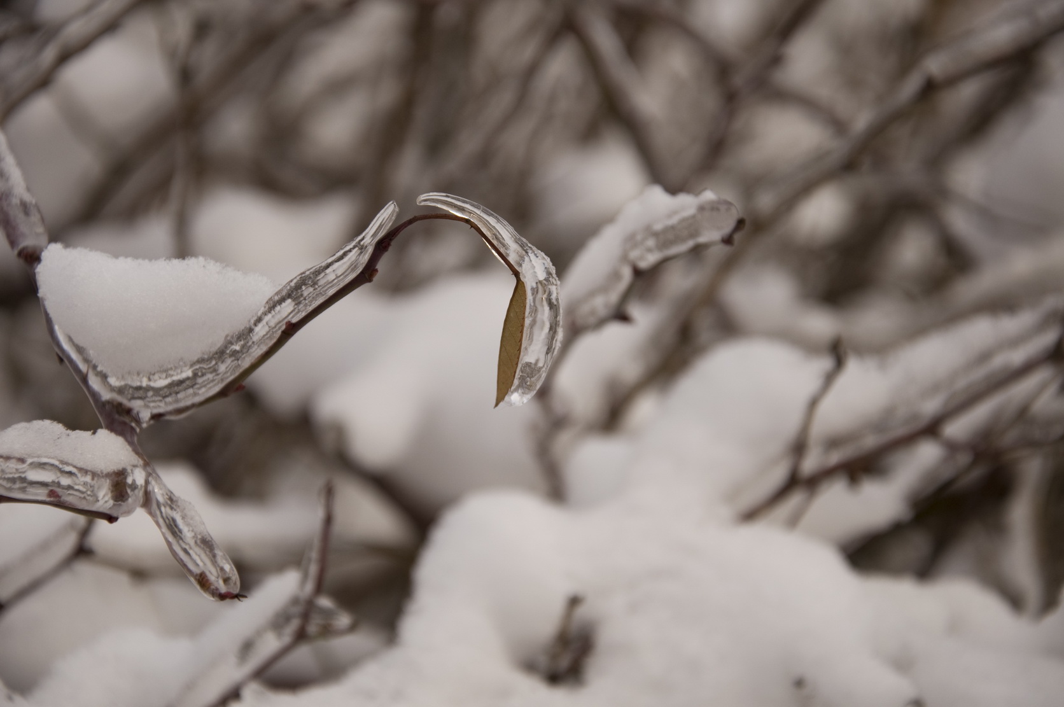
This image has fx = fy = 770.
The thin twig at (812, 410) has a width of 0.3cm.
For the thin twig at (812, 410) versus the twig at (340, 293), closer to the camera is the twig.
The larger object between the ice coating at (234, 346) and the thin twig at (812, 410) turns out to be the ice coating.
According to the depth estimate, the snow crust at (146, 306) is 14.3cm from the camera.
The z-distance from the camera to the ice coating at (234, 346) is 13.7cm.
